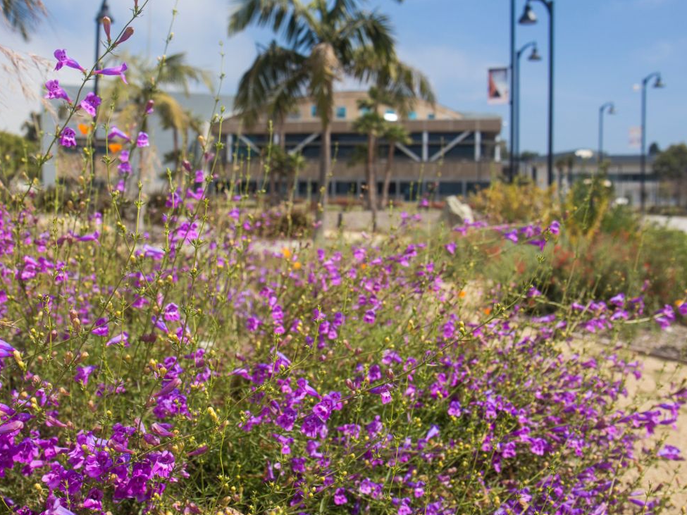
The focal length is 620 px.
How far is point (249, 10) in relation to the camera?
15810 mm

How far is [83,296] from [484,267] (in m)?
2.53

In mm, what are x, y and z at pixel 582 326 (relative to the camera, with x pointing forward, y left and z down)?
(3358, -1282, 371)

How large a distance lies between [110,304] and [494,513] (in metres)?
1.34

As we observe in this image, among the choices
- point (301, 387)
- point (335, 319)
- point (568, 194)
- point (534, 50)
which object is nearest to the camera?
point (301, 387)

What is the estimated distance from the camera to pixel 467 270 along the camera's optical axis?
288 centimetres

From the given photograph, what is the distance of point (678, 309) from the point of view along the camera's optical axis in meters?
2.83

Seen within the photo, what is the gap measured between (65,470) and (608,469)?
6.85 feet

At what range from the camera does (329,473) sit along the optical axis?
1.68 metres

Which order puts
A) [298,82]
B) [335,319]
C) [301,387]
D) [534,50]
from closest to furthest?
[301,387] < [335,319] < [298,82] < [534,50]

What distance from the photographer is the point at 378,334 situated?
9.47 feet

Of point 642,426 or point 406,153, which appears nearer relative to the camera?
point 642,426

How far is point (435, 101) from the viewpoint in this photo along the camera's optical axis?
19.8 m

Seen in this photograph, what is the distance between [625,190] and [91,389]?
7906 centimetres

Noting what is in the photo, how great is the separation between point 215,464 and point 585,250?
19.4ft

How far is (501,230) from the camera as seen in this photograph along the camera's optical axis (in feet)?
12.5

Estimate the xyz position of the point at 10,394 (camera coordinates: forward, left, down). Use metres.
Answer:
(2.19, 1.19, 0.49)

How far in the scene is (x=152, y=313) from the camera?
194 cm

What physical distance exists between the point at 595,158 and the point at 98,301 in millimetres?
84884

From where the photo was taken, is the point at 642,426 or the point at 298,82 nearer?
the point at 642,426

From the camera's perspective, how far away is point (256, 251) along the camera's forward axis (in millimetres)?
5296

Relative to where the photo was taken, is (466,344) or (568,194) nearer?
(466,344)

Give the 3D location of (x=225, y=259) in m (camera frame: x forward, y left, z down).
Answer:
(2.26, 0.43, 0.01)
